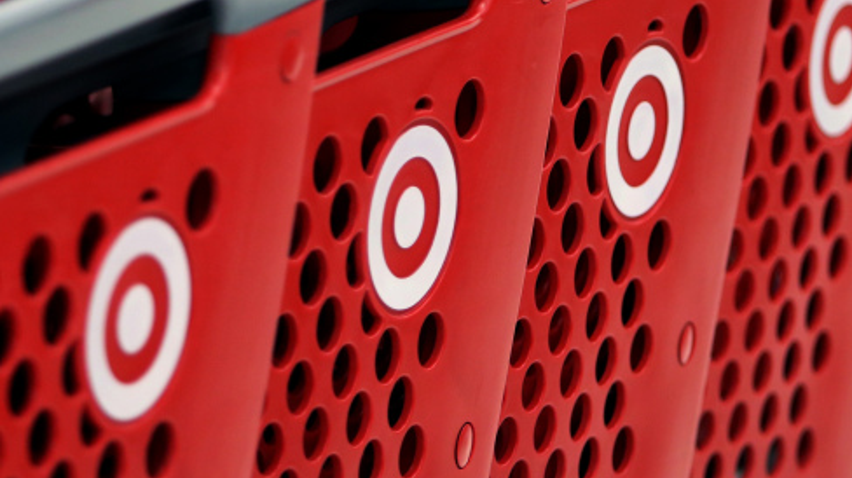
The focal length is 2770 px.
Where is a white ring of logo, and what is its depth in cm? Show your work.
Pixel: (175, 318)
Edge pixels: (119, 419), (156, 218)
Size in the image = sqrt((156 - 119)^2 + (419 - 218)^2) = 204 px
Actual size: about 9.8 cm
Depth = focal length * actual size / size in the image = 2770 * 9.8 / 204 = 133.1 cm
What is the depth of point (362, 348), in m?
1.482
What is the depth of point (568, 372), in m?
1.654
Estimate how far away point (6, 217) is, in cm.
125.2
